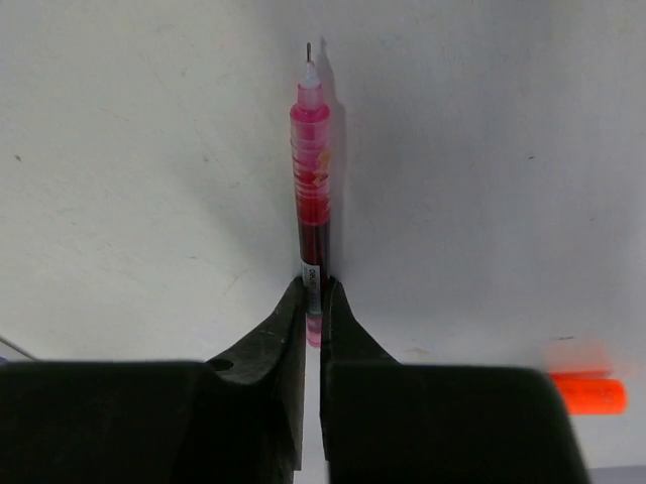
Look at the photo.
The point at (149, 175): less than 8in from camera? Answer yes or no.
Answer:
Yes.
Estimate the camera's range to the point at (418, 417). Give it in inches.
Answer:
Around 1.2in.
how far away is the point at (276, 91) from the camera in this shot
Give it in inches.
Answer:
Around 3.6in.
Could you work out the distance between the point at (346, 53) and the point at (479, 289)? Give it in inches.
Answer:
Around 4.0in.
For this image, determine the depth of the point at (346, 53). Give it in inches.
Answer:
Around 3.3in.
